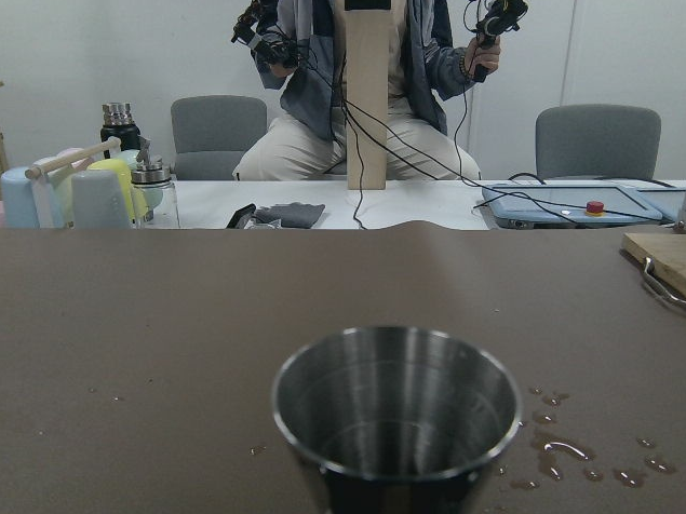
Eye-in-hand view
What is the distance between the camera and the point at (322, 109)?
The camera is 148.0 cm from the point at (322, 109).

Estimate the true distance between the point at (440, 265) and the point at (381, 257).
Somewhere around 6.3 cm.

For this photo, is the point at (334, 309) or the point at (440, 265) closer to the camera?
The point at (334, 309) is closest.

